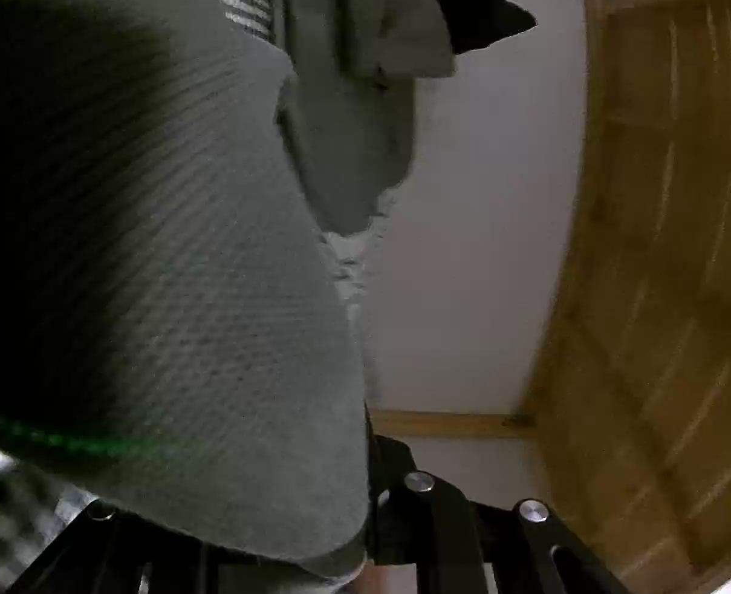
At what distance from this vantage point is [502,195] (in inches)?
51.01

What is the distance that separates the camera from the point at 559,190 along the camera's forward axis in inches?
49.59

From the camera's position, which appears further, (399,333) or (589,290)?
(399,333)

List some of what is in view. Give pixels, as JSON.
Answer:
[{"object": "wooden slatted panel", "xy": [688, 285]}, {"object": "grey knit sweater", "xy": [180, 261]}]

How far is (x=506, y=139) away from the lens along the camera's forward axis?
1212 mm

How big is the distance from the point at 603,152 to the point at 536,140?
0.880ft

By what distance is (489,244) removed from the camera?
1.380 m

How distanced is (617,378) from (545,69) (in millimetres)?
1102

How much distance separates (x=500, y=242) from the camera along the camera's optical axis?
137.0 cm

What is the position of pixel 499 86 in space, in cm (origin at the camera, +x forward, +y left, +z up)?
(113.4, -50.4, 76.1)

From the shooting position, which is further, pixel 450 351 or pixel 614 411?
pixel 450 351

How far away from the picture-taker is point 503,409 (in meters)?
1.726

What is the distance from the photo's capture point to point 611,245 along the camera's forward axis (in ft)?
3.372

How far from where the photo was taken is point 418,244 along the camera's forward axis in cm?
141.0

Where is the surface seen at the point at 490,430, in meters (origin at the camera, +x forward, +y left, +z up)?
(1.685, -0.629, -0.640)

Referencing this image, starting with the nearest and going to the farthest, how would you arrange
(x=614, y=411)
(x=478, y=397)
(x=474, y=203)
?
1. (x=614, y=411)
2. (x=474, y=203)
3. (x=478, y=397)

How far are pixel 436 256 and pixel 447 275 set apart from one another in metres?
0.094

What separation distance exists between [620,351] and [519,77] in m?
0.993
